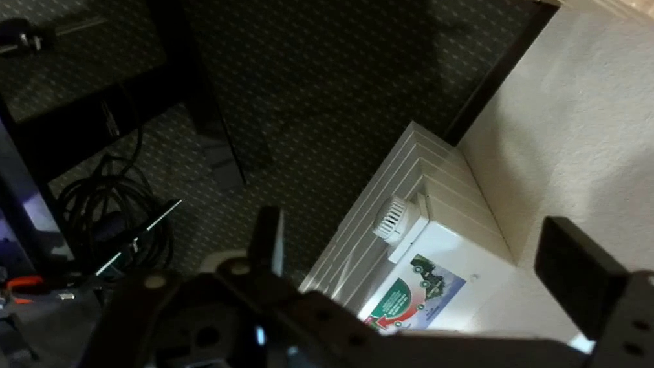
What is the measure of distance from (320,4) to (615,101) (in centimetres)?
70.8

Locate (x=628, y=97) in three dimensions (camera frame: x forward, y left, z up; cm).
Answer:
(59.0, -37.7, 10.9)

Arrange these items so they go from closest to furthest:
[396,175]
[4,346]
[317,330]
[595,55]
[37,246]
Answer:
1. [317,330]
2. [37,246]
3. [4,346]
4. [595,55]
5. [396,175]

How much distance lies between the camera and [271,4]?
3.685 feet

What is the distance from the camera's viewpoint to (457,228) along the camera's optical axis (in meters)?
0.614

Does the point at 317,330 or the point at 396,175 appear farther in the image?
the point at 396,175

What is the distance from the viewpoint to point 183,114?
1.259 meters

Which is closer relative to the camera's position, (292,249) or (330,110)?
(330,110)

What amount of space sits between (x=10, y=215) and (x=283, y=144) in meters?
0.801

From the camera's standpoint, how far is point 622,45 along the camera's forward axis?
0.669 metres

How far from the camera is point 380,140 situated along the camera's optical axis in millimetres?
1224

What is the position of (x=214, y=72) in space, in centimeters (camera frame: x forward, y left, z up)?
(120.4, 28.6, 28.4)

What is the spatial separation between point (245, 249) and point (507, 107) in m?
0.839

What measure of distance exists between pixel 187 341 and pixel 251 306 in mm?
23

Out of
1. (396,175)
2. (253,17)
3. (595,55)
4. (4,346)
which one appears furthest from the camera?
(253,17)

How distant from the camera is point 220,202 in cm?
135.6

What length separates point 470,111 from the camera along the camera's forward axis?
1.139 metres

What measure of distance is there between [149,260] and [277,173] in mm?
669

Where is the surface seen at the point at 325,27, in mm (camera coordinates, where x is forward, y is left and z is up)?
(1129, 5, 376)

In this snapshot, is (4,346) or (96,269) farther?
(4,346)

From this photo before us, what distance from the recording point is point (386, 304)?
656 millimetres

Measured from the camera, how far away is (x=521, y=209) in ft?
2.234

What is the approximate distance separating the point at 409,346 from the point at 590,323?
0.075 metres
